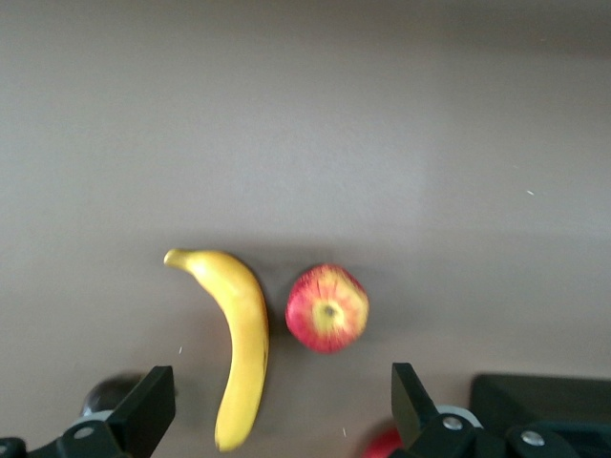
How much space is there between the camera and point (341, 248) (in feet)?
1.159

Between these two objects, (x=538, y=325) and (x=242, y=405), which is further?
(x=538, y=325)

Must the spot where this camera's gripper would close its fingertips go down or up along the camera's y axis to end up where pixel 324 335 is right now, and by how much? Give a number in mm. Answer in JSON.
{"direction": "down", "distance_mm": 21}

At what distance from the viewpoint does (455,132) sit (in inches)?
13.74

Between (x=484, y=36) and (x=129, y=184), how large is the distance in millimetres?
360

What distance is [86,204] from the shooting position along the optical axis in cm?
34.2

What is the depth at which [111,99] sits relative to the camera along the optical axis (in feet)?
1.104

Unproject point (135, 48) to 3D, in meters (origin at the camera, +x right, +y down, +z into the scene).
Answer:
(-0.158, -0.169, 0.334)

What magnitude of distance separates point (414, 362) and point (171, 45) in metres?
0.378

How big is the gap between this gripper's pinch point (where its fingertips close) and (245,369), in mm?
177

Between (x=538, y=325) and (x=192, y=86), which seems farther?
(x=538, y=325)

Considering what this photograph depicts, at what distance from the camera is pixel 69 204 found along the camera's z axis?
1.121 feet

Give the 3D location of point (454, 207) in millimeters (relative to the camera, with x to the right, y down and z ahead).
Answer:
(140, -25, 354)

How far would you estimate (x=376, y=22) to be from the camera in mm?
340

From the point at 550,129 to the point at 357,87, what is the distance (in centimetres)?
19.0

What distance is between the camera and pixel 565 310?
1.198ft

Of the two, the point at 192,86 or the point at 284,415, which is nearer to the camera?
the point at 192,86

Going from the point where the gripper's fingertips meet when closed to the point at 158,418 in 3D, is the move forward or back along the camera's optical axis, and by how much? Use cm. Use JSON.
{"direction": "back", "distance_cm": 2.8}

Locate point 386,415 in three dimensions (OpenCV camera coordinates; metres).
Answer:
(0.077, 0.182, 0.366)

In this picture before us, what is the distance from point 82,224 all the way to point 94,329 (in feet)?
0.330

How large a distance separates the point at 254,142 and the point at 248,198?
0.052 m

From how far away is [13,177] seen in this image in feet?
1.111

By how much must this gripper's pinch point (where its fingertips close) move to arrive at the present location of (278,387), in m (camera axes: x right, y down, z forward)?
(-0.019, 0.089, 0.196)

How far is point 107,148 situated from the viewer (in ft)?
1.113

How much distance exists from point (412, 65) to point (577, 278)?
263 millimetres
